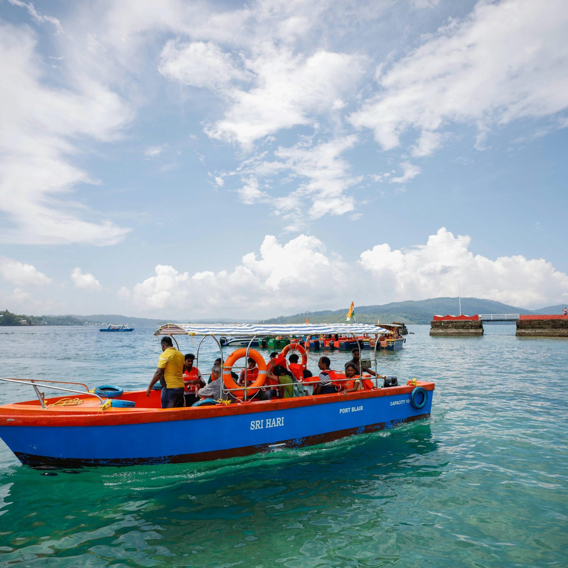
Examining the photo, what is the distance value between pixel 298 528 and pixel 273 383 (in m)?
3.38

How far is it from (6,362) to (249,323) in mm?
28138

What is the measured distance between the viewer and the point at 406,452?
869 centimetres

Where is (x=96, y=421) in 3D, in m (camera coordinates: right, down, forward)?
(-3.18, 2.33, 6.43)

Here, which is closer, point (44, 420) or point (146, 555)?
point (146, 555)

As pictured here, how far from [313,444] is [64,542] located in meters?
4.83

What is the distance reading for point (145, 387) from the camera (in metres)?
17.5

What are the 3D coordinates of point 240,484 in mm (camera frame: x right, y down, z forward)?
(-794, 3631, 6887)

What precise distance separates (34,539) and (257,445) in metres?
3.73

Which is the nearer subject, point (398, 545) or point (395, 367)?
point (398, 545)

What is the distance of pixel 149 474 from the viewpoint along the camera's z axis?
6961 millimetres

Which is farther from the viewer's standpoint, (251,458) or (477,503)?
(251,458)

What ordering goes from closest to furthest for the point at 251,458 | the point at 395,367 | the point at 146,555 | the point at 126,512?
the point at 146,555, the point at 126,512, the point at 251,458, the point at 395,367

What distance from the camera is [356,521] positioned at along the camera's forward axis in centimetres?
573

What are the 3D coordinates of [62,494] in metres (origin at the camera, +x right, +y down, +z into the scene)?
(-3.77, 3.59, 6.48)

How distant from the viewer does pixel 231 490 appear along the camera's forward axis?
6.66 meters

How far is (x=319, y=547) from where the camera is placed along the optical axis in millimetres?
5051

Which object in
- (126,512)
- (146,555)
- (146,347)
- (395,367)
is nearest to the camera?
(146,555)

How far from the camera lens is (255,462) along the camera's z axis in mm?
7730

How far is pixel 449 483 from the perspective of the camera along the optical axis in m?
7.05

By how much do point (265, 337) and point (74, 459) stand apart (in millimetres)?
4089

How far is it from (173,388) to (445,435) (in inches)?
275

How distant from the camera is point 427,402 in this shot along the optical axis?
34.4ft
